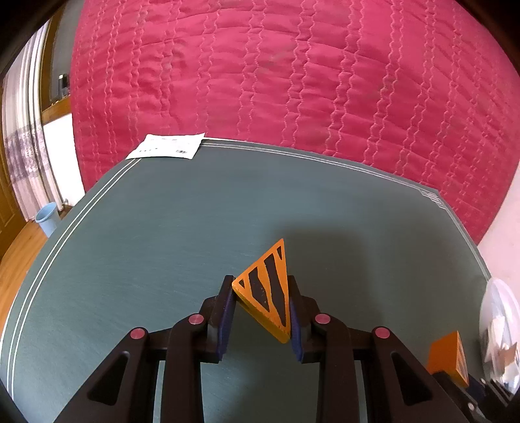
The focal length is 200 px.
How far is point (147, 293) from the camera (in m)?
0.142
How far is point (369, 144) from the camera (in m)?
0.386
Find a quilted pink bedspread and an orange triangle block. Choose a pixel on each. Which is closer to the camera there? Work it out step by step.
Quilted pink bedspread: at (407, 88), depth ≈ 27.6 cm
Orange triangle block: at (260, 288), depth ≈ 9.8 cm
Depths: 9.8 < 27.6
Closer to the camera: orange triangle block
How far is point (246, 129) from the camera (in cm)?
40.0
